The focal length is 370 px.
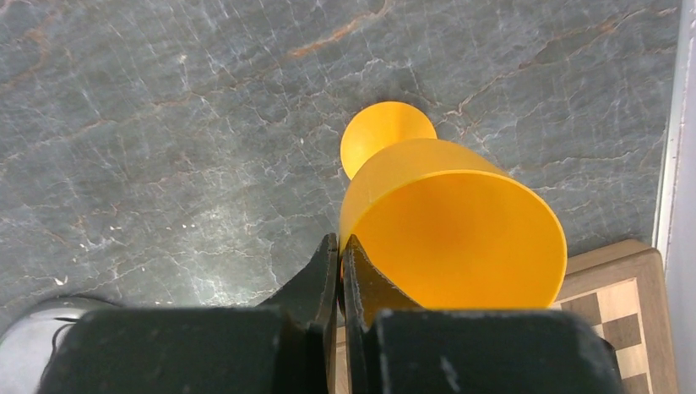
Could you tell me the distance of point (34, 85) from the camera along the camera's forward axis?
27.2 cm

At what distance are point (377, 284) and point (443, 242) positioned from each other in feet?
0.307

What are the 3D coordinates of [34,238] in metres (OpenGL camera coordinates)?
(-0.263, -0.035, -0.300)

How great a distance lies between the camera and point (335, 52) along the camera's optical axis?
27.2 centimetres

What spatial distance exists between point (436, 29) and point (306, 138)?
126 millimetres

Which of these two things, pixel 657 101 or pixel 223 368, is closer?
pixel 223 368

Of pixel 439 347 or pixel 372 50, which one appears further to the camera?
pixel 372 50

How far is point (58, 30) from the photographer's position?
26.3 centimetres

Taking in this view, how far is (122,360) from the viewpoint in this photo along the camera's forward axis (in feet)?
0.102

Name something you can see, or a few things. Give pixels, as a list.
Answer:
- orange glass (461,232)

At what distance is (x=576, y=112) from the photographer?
11.30 inches

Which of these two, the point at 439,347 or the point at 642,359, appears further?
the point at 642,359

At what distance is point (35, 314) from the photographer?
1.009ft

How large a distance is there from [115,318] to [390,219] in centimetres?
15.2

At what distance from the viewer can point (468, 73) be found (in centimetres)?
27.8

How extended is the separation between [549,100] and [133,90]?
320 millimetres

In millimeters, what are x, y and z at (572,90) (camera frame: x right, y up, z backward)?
(174, 82, -283)

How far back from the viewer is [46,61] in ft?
0.879
